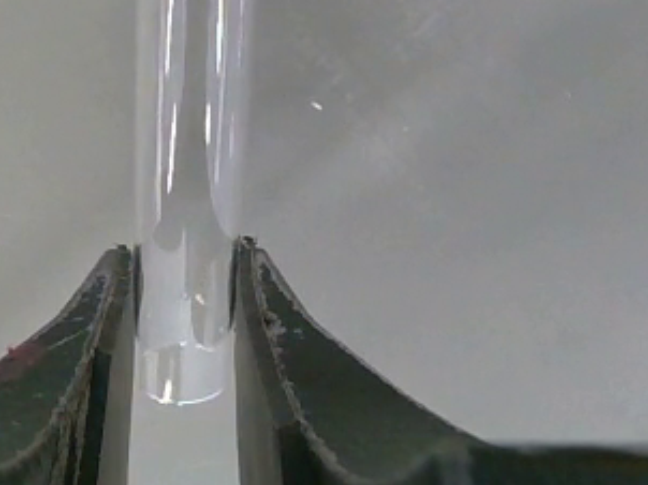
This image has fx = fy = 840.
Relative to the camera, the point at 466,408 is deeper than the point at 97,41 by 7 cm.
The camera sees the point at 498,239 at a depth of 21 cm.
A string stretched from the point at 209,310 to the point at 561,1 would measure 10 cm.
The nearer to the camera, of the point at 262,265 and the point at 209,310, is the point at 262,265.
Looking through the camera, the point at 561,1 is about 18 cm away.
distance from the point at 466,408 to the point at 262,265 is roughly 12 cm
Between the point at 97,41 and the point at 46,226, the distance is 5 cm.
